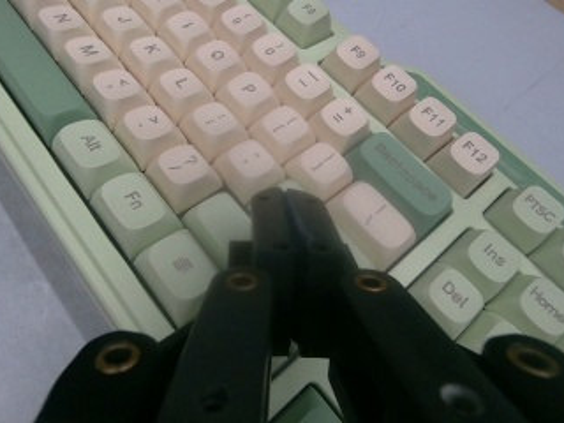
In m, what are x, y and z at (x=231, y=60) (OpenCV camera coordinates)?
(-0.018, -0.055, 0.139)

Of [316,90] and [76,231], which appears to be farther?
[316,90]

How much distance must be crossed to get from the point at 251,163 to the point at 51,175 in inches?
2.35

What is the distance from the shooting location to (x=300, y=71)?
0.140m

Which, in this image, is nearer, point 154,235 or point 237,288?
point 237,288

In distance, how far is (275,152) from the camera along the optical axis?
0.127 m

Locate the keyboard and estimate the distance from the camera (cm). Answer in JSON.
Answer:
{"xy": [231, 106], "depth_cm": 13.3}

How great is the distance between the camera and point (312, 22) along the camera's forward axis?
15.4cm

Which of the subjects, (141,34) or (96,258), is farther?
(141,34)

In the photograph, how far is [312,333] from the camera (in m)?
0.078

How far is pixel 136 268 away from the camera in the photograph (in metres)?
0.102

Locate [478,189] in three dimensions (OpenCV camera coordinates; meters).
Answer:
(0.070, -0.008, 0.142)

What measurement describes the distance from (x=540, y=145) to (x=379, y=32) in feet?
0.358

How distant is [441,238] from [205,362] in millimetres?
99

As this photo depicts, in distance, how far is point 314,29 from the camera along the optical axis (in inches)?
6.14

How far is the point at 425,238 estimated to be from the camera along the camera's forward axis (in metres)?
0.128

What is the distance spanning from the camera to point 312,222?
0.284ft

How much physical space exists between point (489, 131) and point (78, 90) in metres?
0.155
